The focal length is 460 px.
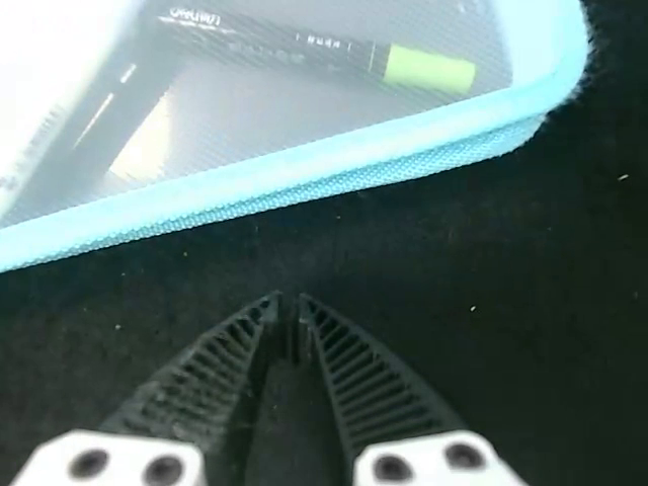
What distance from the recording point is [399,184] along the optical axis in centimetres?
15.3

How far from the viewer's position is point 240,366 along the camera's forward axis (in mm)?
103

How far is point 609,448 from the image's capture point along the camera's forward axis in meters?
0.143

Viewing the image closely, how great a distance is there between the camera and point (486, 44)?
0.505 ft

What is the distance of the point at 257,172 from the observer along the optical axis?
0.132 m

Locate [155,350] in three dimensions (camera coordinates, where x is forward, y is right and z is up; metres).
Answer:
(0.148, -0.057, -0.035)

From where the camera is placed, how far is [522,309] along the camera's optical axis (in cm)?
14.8

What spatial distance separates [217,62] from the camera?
0.155 m

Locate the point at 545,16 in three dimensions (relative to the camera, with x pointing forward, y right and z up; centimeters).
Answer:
(14.6, 6.8, 7.2)

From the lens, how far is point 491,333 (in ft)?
0.484

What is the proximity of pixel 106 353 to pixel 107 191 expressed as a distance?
0.173ft

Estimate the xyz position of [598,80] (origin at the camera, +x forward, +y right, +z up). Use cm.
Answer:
(15.5, 9.0, 5.5)

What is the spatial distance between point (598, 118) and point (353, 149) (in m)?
0.085

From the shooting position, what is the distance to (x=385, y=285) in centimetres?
15.0

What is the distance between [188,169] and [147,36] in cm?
4.8

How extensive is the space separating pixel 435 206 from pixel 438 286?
1.05 inches

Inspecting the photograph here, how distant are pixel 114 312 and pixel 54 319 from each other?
0.065ft

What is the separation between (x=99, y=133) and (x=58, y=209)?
0.028 metres
